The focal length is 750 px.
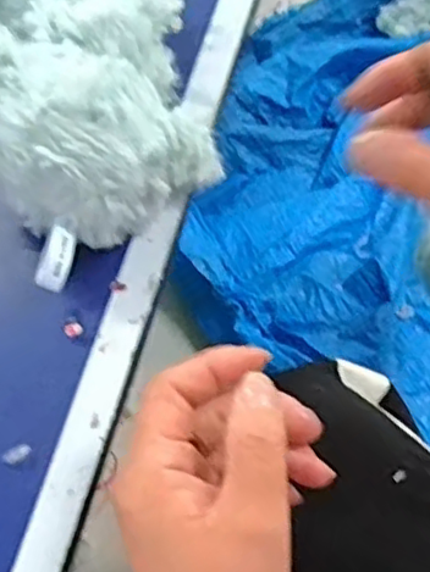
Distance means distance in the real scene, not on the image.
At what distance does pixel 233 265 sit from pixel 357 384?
52.1 centimetres

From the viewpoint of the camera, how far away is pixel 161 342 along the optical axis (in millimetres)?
946

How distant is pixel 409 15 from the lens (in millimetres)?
1123

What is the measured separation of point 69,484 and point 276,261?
0.674 meters

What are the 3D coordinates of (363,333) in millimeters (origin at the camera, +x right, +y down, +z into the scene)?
(183, 60, 928)

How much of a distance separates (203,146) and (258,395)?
14.7cm

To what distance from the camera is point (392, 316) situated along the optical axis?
95.2 cm

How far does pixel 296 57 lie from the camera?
3.530 feet

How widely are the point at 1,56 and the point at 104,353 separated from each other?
13.7 cm

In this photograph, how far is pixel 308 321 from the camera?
0.944 meters

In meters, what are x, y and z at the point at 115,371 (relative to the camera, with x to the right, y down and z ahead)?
(-0.046, 0.040, 0.348)

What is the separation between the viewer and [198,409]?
30.4 cm

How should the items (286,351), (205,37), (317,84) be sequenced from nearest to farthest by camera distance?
(205,37) < (286,351) < (317,84)

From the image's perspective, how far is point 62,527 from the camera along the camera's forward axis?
31.6 centimetres

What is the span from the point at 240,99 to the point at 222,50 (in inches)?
23.63

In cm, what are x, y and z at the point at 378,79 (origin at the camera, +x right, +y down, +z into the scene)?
(6.9, -8.7, 33.1)

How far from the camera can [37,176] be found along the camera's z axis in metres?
0.335

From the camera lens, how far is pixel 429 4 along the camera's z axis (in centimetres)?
111.7

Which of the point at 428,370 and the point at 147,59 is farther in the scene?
the point at 428,370

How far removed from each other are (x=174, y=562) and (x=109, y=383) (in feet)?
0.347

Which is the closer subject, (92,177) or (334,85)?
(92,177)

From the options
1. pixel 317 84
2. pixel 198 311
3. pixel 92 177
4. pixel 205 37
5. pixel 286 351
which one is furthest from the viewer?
pixel 317 84
